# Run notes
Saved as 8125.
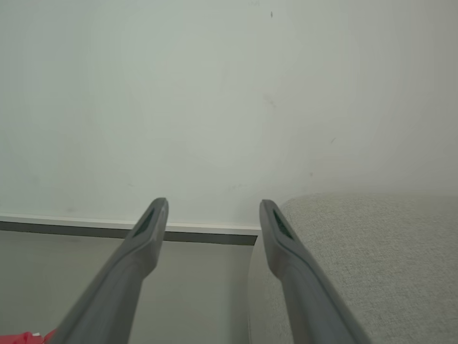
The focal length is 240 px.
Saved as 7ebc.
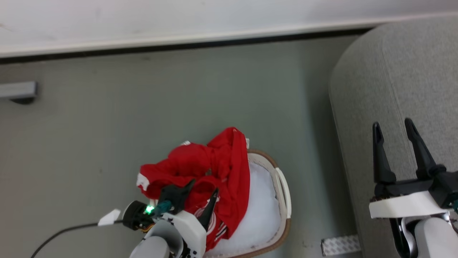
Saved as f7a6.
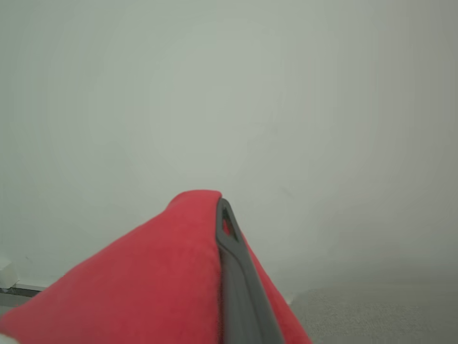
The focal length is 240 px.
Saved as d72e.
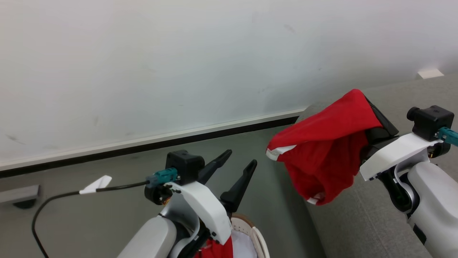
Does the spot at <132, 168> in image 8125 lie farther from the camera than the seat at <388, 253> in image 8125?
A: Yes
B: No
A
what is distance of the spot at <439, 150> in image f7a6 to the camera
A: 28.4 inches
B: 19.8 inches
B
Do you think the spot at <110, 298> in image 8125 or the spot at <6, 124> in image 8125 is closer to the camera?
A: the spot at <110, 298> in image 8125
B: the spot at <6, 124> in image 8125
A
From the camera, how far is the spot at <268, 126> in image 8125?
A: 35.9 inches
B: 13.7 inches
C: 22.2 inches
C
